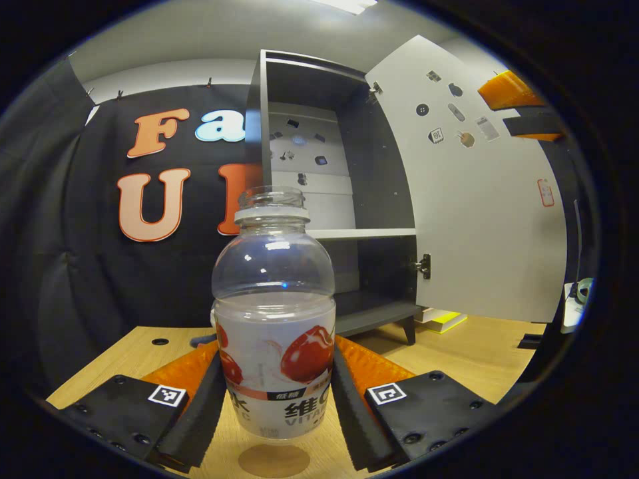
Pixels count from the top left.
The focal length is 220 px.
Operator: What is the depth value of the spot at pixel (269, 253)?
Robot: I'd say 9.1 centimetres.
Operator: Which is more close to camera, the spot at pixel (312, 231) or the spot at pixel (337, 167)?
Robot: The spot at pixel (312, 231) is nearer the lens.
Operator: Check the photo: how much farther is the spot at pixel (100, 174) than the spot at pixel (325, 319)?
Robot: 39.0 centimetres behind.
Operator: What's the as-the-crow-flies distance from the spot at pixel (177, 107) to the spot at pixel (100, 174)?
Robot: approx 51.5 centimetres
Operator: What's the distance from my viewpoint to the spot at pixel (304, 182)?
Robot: That's 65.4 centimetres.
